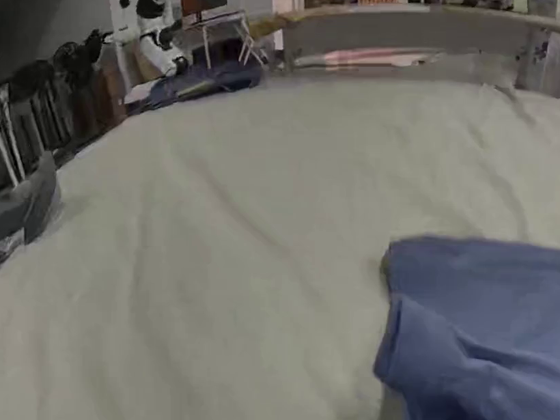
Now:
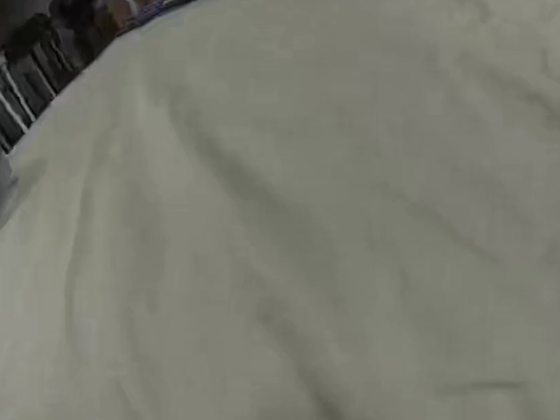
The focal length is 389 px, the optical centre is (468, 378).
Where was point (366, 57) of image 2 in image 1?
[343, 173]
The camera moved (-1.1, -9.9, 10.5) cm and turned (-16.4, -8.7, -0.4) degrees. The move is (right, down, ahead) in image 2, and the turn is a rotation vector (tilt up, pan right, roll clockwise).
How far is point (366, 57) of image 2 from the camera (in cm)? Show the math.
Match in image 1: (343, 173)
Lens distortion: too large to triangulate
Estimated depth: about 19.2 cm
